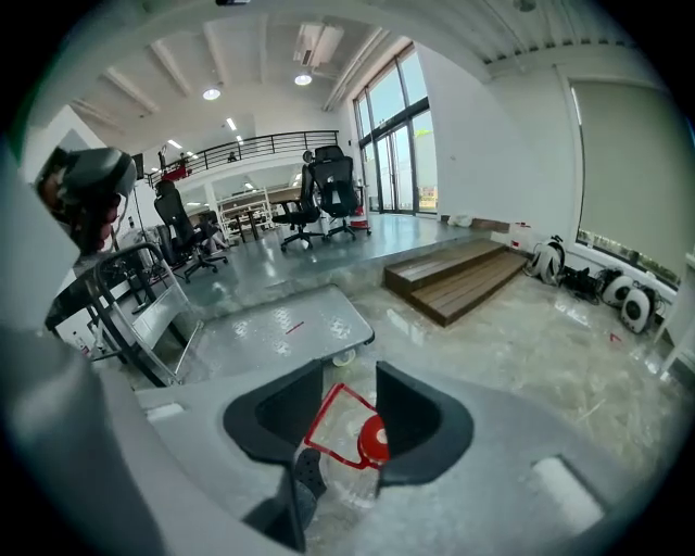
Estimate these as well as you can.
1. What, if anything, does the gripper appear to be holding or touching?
A red object with a thin, angular frame and a round part appears between the jaws, although it is unclear whether the gripper is actually holding it.
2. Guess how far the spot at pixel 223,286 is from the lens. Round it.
about 1.2 m
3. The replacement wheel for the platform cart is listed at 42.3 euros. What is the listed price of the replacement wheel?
42.3 euros
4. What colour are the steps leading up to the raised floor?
The steps are brown.
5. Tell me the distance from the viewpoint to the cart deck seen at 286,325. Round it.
about 0.9 m
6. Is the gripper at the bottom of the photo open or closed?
The gripper is open, with a gap between its two jaws.
